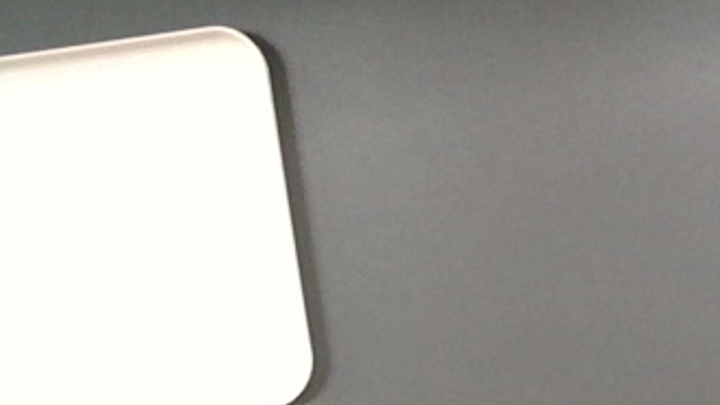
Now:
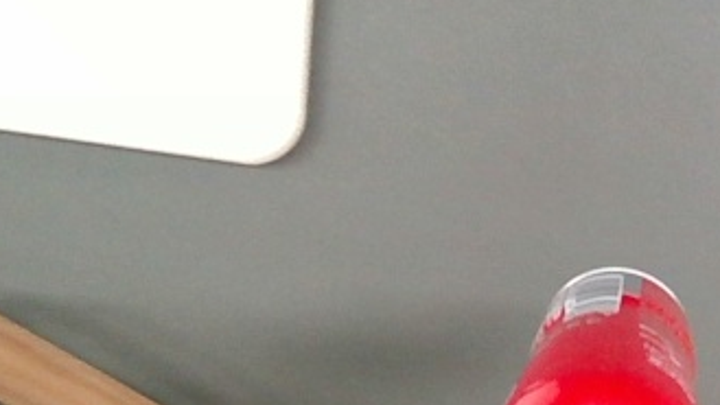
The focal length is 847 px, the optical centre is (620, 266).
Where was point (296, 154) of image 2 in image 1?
[316, 389]
